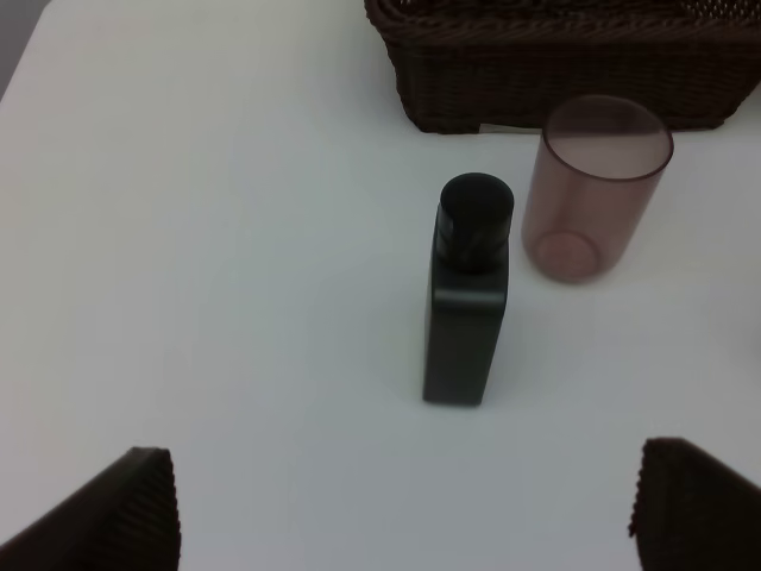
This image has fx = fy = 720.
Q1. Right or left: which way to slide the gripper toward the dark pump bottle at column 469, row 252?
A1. right

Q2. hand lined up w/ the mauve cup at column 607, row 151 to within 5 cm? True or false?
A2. false

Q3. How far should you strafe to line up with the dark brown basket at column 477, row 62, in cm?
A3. right: 5.5 cm

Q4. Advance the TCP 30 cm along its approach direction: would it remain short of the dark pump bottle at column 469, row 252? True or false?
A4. false

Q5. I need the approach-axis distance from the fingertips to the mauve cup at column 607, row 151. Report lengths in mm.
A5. 295 mm

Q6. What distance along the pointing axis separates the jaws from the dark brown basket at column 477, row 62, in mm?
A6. 362 mm

